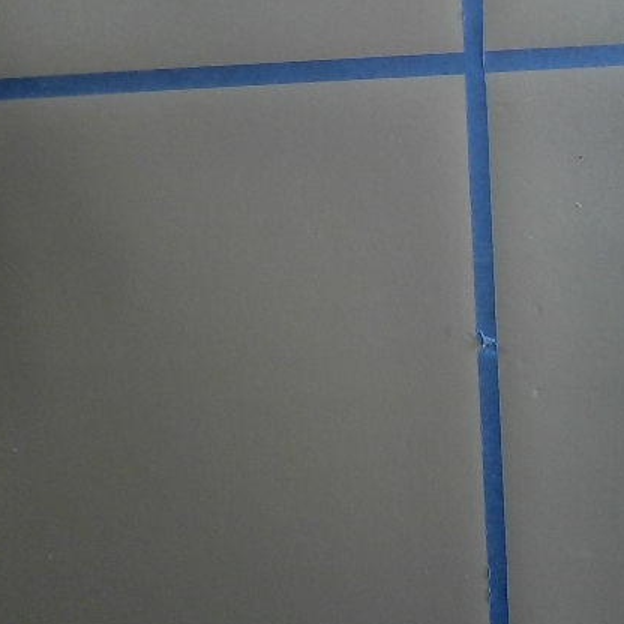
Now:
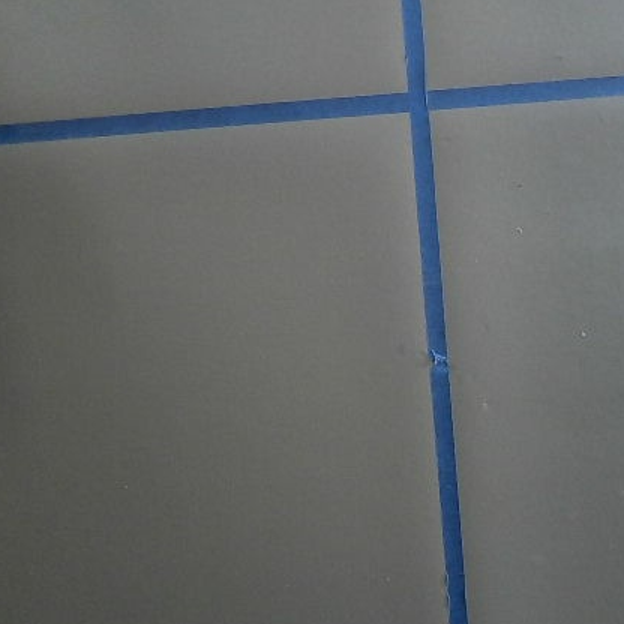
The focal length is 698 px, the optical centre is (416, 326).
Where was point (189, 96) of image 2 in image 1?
[226, 51]
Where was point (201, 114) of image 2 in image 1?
[238, 71]
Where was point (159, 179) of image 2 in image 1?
[192, 140]
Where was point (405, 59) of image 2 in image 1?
[462, 15]
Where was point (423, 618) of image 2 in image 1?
[462, 613]
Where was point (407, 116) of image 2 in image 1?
[462, 78]
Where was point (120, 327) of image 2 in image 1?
[147, 300]
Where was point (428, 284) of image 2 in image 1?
[478, 261]
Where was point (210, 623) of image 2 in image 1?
[238, 614]
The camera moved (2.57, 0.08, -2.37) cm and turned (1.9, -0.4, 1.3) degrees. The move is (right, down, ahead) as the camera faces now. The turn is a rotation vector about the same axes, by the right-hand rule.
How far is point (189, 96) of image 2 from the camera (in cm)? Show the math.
Same point in image 1: (226, 51)
Lens distortion: small
Corrected for the turn = (226, 51) rotated by (-1.9, 0.4, -1.3) degrees = (228, 82)
Parallax in x = 228 − 189 = 39 px
Pixels from centre = 228 − 416 = -188 px
Depth = (focal length × move right − pixels from centre × move ahead) / parallax = (698 × 2.57 − (-188) × (-2.37)) / 39 = (1793.86 − 445.56) / 39 = 1348.3 / 39 = 34.6 cm
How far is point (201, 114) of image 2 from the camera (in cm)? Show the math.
Same point in image 1: (238, 71)
Lens distortion: small
Corrected for the turn = (238, 71) rotated by (-1.9, 0.4, -1.3) degrees = (240, 101)
Parallax in x = 240 − 201 = 39 px
Pixels from centre = 240 − 416 = -176 px
Depth = (focal length × move right − pixels from centre × move ahead) / parallax = (698 × 2.57 − (-176) × (-2.37)) / 39 = (1793.86 − 417.12) / 39 = 1376.74 / 39 = 35.3 cm
